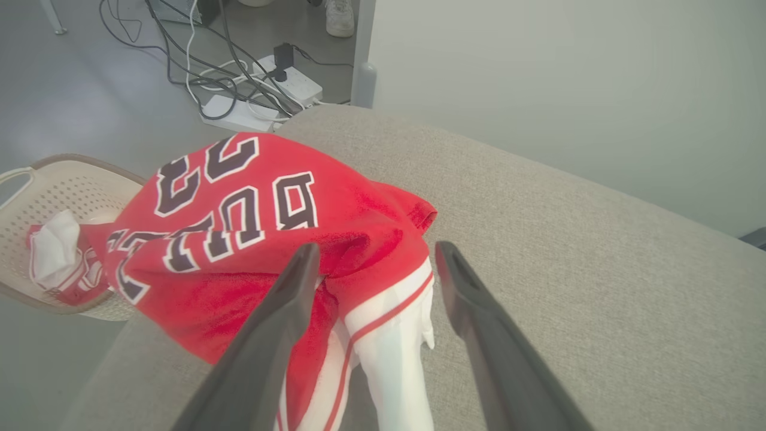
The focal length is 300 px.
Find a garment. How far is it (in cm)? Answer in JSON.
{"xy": [256, 196], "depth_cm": 15.2}
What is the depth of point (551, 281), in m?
0.257
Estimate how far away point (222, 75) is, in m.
0.929
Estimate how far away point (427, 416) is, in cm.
14.7
